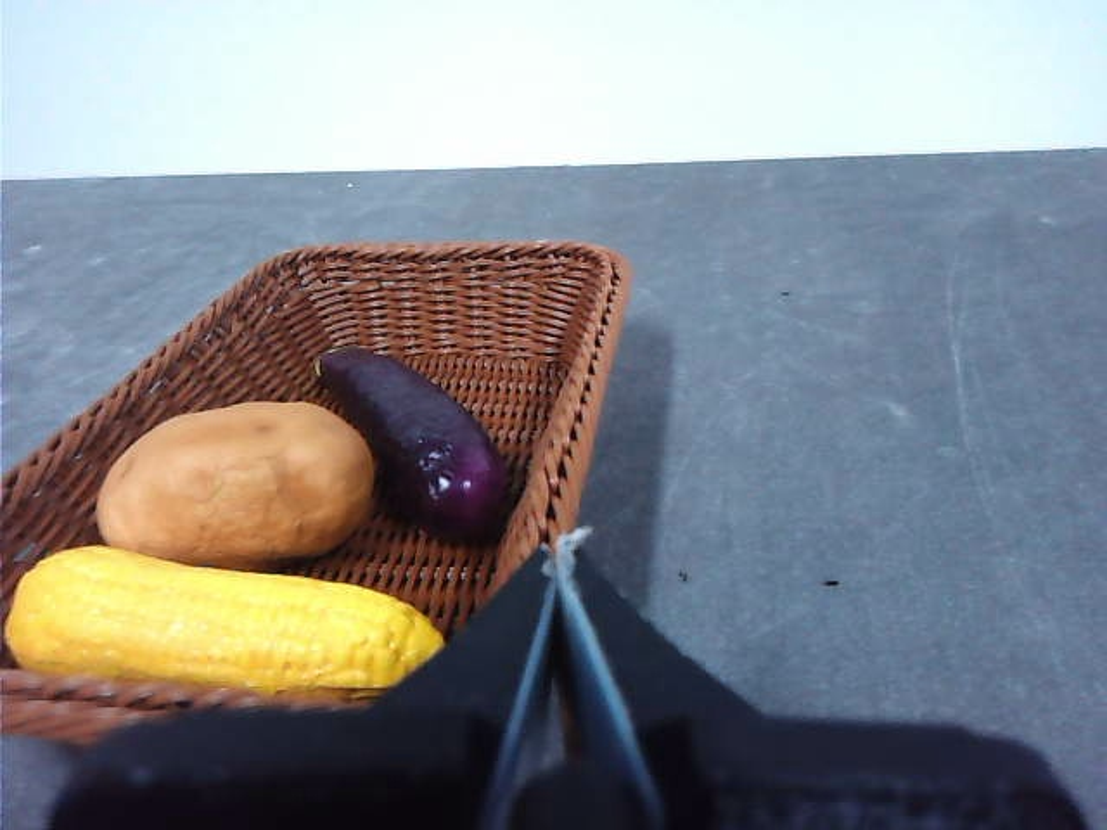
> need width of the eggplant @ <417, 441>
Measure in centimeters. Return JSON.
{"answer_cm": 3.8}
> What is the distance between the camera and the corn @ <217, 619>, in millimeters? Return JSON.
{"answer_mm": 218}
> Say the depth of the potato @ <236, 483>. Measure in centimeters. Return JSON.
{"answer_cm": 25.0}
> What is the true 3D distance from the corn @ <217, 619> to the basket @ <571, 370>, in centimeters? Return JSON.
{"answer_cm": 15.4}
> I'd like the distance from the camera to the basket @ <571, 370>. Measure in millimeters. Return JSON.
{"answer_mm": 310}
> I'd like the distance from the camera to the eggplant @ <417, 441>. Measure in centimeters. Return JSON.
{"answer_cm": 28.0}
